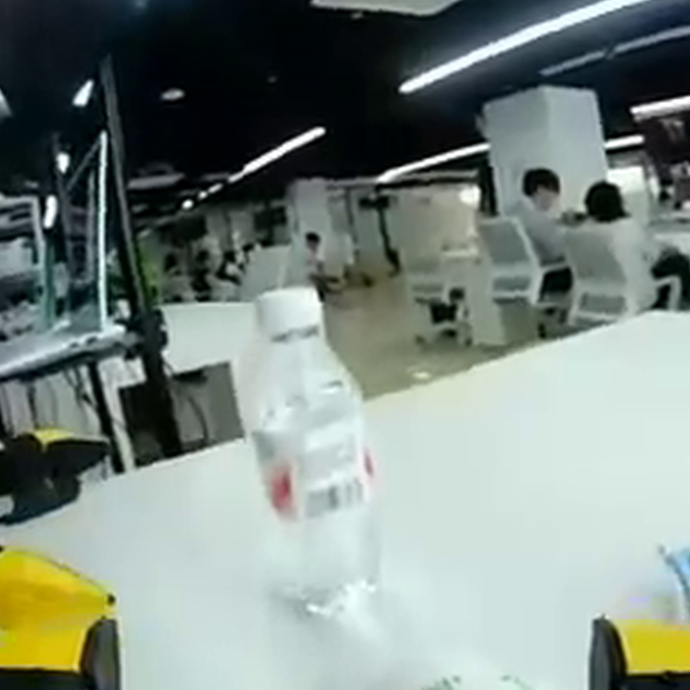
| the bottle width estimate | 0.054 metres |
